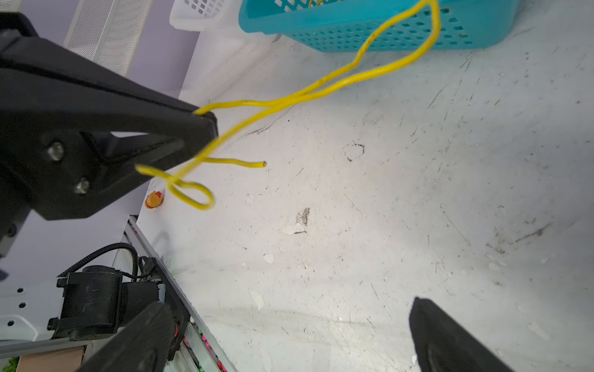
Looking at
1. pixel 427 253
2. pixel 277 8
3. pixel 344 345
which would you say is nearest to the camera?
pixel 427 253

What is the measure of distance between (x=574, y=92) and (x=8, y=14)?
1.039ft

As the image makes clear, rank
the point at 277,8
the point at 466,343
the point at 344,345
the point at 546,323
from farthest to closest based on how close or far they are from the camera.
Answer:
1. the point at 277,8
2. the point at 344,345
3. the point at 546,323
4. the point at 466,343

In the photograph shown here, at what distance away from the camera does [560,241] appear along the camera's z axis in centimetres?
16.2

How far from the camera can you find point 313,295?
26.2 centimetres

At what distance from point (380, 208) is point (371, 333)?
0.316 feet

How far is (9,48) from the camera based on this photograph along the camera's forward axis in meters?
0.09

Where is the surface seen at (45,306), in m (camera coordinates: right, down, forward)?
(-0.319, 0.142, 0.322)

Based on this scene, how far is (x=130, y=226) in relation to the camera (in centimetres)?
65.4

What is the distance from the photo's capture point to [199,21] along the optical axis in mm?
349

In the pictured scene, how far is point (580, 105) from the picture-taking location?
0.542 feet

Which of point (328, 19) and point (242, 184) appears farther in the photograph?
point (242, 184)

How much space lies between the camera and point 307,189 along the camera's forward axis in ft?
0.97

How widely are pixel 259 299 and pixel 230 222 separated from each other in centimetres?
11.5

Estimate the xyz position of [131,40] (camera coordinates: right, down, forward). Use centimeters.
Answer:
(-32.2, -26.4, 46.5)

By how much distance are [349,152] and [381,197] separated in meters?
0.06

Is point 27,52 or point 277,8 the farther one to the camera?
point 277,8

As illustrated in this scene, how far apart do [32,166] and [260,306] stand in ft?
0.84

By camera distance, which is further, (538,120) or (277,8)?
(277,8)

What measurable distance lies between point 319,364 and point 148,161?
0.22m

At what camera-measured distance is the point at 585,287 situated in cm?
15.3

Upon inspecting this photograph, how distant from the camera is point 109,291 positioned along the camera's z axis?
0.36 m

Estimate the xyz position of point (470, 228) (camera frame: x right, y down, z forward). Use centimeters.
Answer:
(12.4, 2.8, 19.1)
